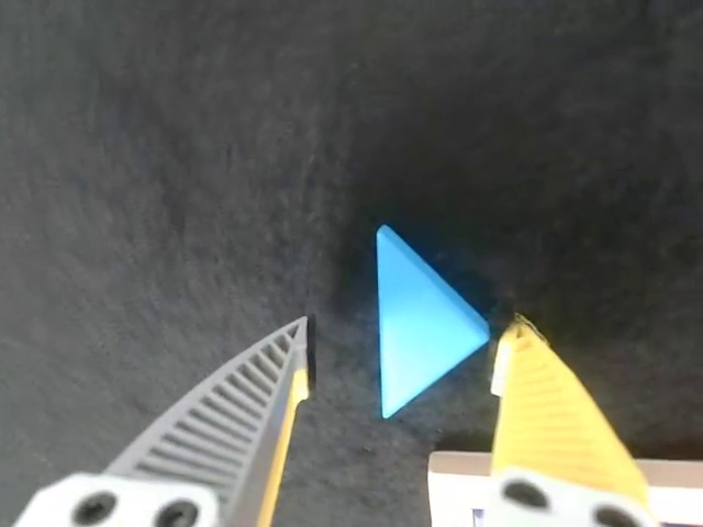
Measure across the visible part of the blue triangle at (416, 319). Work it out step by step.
Real size ≈ 2.6 cm
Endpoints: (378, 321), (486, 318)
Apparent size = √((486 − 378)² + (321 − 318)²) = 108 px
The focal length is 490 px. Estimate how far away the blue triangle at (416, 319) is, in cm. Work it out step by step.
Distance from the camera = focal length × real size / apparent size = 490 × 2.6 / 108 = 11.8 cm
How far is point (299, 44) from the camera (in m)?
0.113
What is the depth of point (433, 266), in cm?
12.3
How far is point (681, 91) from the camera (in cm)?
9.7
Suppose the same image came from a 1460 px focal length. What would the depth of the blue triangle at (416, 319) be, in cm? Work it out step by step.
Distance from the camera = focal length × real size / apparent size = 1460 × 2.6 / 108 = 35.1 cm
